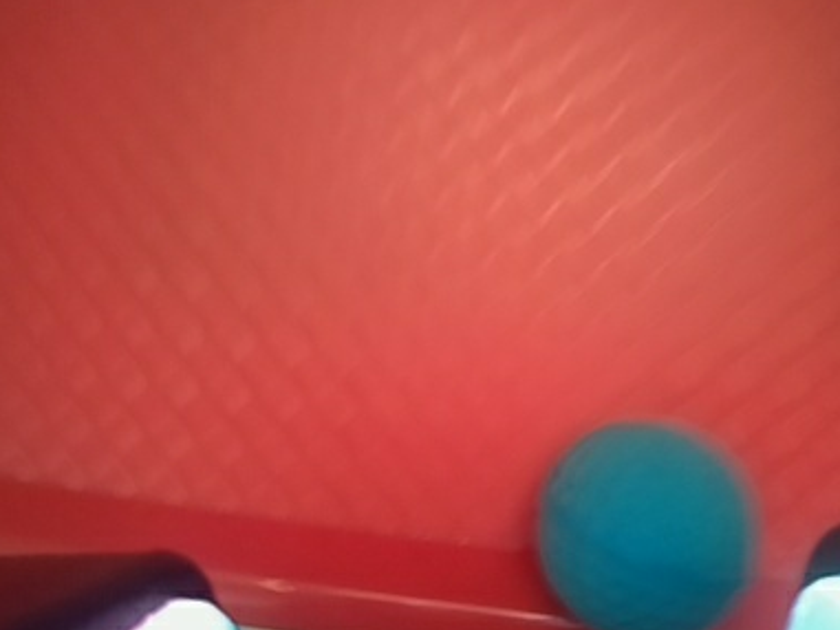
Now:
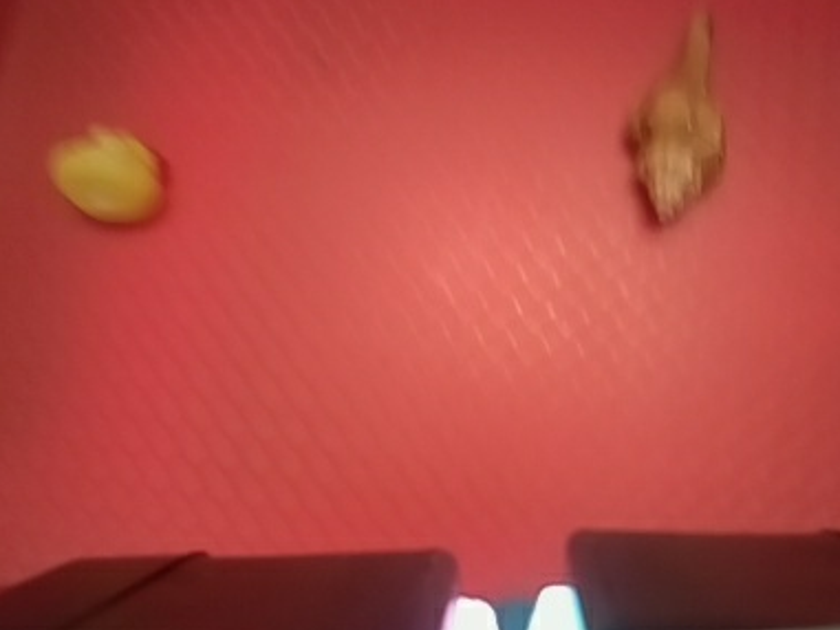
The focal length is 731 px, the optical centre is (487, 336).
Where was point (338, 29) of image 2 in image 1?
out of view
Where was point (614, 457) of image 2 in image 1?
[758, 212]
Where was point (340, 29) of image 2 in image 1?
out of view
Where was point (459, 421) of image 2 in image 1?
[517, 163]
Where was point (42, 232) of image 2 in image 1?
out of view
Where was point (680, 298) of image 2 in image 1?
out of view
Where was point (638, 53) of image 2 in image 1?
out of view
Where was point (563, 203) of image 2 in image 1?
out of view
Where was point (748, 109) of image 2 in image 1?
out of view
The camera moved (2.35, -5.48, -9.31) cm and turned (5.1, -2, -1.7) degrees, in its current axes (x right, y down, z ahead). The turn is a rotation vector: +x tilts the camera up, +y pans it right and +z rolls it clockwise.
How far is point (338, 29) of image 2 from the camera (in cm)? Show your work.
In image 1: out of view, so can't triangulate
Depth by eye ≈ 27.7 cm
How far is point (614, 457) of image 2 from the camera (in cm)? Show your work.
In image 1: (758, 212)
Lens distortion: small
Without the rotation = (758, 212) rotated by (-5.1, 2, 1.7) degrees = (787, 285)
Parallax in x = 787 - 614 = 173 px
Pixels from centre = 787 - 487 = 300 px
Depth = (focal length · move right - pixels from centre · move ahead) / parallax = (731 · 2.35 - 300 · (-9.31)) / 173 = (1717.85 - (-2793)) / 173 = 4510.85 / 173 = 26.1 cm
